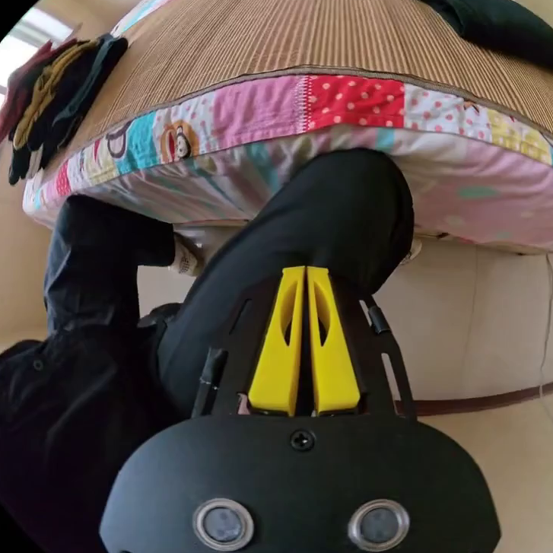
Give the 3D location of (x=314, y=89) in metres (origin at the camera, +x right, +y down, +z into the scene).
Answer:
(0.038, -0.217, 0.186)

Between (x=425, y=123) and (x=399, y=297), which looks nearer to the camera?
(x=425, y=123)

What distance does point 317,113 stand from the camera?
0.648ft

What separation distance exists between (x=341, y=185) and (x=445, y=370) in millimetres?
1000

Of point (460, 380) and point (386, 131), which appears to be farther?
point (460, 380)

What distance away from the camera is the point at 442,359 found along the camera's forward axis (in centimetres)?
70.4

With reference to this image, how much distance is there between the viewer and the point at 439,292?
2.281 feet

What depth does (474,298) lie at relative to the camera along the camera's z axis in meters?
0.64

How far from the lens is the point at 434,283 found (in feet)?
2.30

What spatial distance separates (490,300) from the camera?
604mm

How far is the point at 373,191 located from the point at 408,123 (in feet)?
0.32

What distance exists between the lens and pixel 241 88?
207mm

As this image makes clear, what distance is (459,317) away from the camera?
2.187 ft

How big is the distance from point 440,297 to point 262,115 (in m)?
0.88

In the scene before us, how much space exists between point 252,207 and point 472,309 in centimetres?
94.6

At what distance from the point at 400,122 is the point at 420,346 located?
0.88 meters

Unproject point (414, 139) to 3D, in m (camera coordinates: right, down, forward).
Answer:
(0.154, -0.159, 0.178)

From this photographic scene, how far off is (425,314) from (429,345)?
14.7 centimetres

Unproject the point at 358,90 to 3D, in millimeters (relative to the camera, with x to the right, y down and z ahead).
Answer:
(86, -210, 171)

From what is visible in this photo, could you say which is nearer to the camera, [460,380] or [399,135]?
[399,135]

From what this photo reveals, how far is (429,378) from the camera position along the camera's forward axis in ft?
2.39
